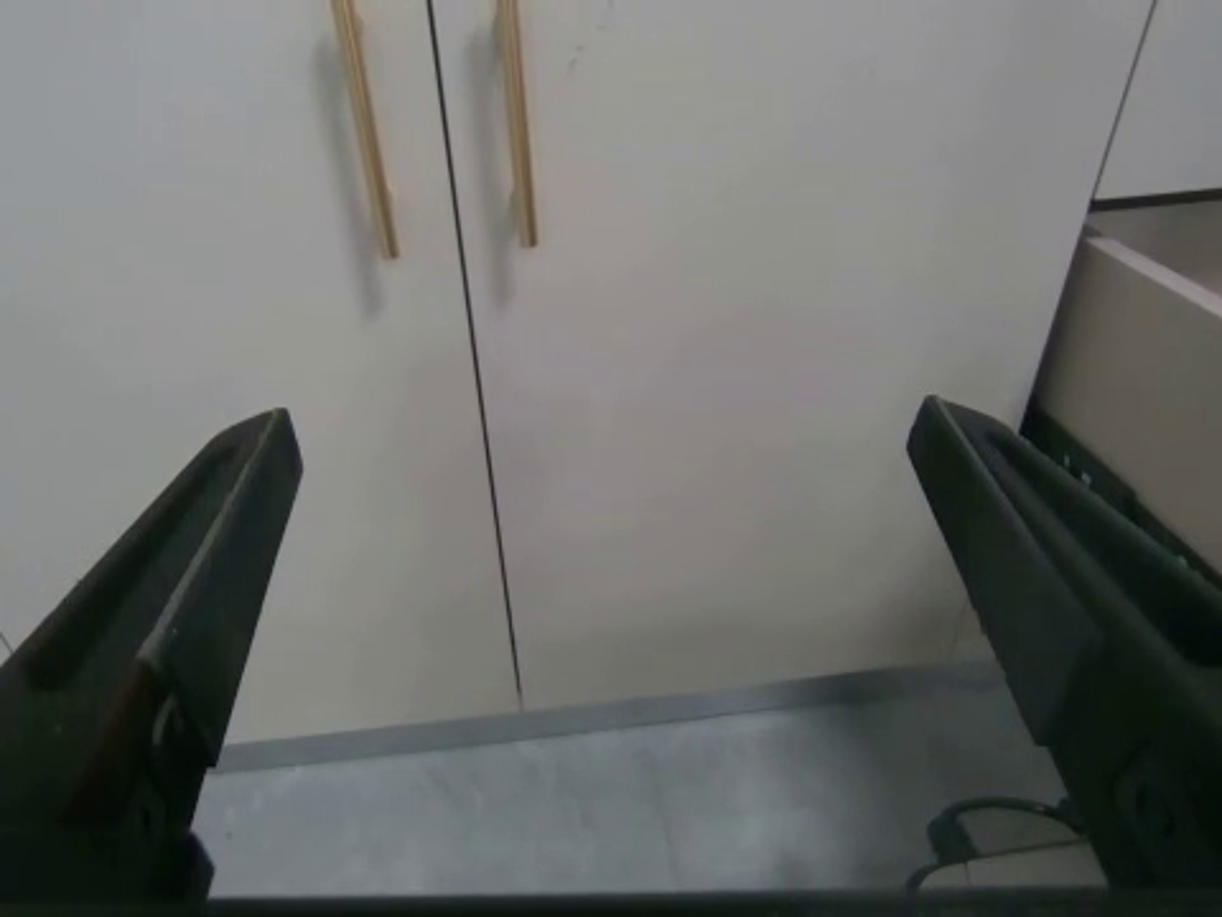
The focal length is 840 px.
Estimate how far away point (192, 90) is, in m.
0.459
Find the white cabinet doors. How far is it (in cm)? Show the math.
Position in the image: (754, 306)
Opposite edges: (479, 354), (1037, 354)
Apparent span = 1037 - 479 = 558 px
Real span ≈ 41.0 cm
Depth = focal length · real span / apparent span = 840 · 41.0 / 558 = 61.7 cm
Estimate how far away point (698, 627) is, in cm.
75.1
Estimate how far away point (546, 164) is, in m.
0.501
